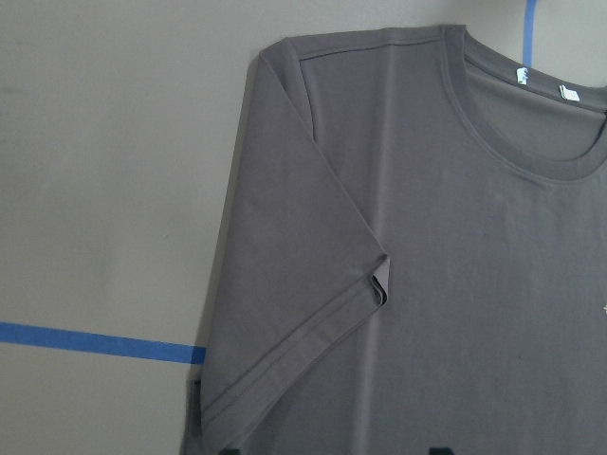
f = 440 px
* **the point at (247,200) camera depth:** 28.5 centimeters.
* **the point at (434,248) distance to camera:** 32.4 centimeters.
* **depth to the point at (59,342):** 23.9 centimeters.
* **the point at (147,375) z-depth:** 25.0 centimeters.
* **the point at (86,300) distance from lens:** 24.7 centimeters.
* **depth at the point at (385,259):** 30.9 centimeters.
